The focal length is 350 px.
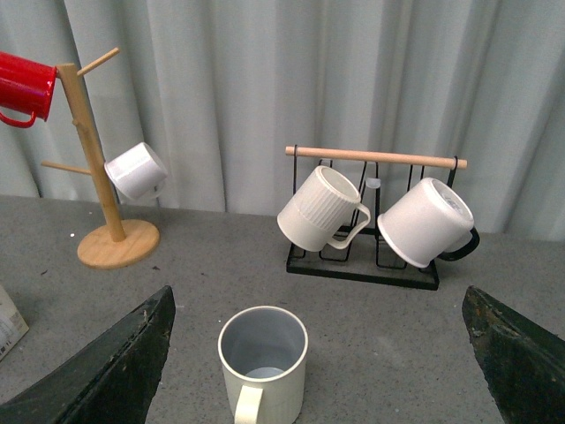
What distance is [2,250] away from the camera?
59.4 centimetres

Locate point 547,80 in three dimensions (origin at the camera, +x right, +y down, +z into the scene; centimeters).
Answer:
(38.4, -19.7, 50.5)

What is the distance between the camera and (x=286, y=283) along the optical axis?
52.3 cm

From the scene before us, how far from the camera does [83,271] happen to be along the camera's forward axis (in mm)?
547

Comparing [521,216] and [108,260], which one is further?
[521,216]

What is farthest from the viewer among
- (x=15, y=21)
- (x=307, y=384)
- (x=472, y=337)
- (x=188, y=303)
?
(x=15, y=21)

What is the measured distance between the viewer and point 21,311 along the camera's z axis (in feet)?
1.55

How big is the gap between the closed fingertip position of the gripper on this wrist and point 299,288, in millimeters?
422

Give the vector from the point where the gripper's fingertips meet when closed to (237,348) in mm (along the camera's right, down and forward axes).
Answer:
(-55, 114, 262)

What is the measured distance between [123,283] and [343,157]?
0.37m

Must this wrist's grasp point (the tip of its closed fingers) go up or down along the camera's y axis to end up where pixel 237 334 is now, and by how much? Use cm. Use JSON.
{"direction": "down", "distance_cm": 9.6}

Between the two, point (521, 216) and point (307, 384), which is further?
point (521, 216)

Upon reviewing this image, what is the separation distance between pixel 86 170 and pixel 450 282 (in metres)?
0.57

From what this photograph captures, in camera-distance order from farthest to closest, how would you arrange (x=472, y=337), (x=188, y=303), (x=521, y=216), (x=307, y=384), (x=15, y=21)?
(x=521, y=216), (x=15, y=21), (x=188, y=303), (x=307, y=384), (x=472, y=337)

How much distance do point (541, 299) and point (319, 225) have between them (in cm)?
33.7

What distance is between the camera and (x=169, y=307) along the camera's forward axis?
0.314ft

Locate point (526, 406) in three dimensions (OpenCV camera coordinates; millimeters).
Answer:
(54, 42, 77)

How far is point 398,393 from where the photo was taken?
0.37 metres

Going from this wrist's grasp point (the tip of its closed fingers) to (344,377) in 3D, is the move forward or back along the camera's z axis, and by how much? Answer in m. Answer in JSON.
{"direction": "forward", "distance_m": 0.289}

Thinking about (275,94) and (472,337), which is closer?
(472,337)

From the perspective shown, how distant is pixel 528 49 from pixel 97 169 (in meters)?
0.66

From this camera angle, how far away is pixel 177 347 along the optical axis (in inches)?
16.74

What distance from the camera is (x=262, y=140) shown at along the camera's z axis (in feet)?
2.01

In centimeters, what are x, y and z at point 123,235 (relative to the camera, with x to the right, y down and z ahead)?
(-27.4, 3.3, 59.9)

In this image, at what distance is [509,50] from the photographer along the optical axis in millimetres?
522

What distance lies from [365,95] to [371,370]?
0.40m

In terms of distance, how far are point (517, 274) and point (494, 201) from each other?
14.4 cm
